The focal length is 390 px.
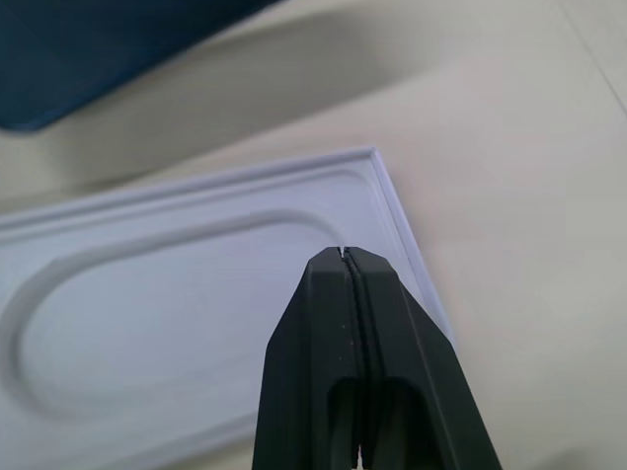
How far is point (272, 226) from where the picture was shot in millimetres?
144

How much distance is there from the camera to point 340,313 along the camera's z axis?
0.222 feet

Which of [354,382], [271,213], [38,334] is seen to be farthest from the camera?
[271,213]

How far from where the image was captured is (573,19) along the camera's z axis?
10.03 inches

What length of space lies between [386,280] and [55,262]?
10.8cm

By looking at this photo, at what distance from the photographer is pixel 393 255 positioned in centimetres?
15.8

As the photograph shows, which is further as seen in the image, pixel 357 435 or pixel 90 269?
pixel 90 269

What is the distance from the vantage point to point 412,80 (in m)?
0.209

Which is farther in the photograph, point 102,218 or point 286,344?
point 102,218

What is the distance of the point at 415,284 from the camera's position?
0.511 feet

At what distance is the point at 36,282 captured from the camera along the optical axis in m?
0.118

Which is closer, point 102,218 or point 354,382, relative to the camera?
point 354,382

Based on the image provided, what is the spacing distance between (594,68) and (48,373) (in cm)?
31.7

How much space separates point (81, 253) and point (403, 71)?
178 millimetres

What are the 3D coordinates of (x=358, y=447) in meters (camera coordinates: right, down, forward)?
(0.007, 0.034, 0.062)

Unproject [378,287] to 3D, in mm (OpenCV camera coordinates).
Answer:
(12, 10, 73)

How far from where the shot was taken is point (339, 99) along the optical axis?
0.195 metres

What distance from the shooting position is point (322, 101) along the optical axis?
0.193 m

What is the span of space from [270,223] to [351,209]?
0.122ft

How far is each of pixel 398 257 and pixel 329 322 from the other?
98 mm

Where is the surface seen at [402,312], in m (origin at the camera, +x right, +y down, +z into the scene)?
(0.016, 0.014, 0.068)

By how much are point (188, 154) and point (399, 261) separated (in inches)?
3.95

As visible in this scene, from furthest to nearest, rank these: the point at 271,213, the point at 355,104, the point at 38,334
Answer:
the point at 355,104, the point at 271,213, the point at 38,334
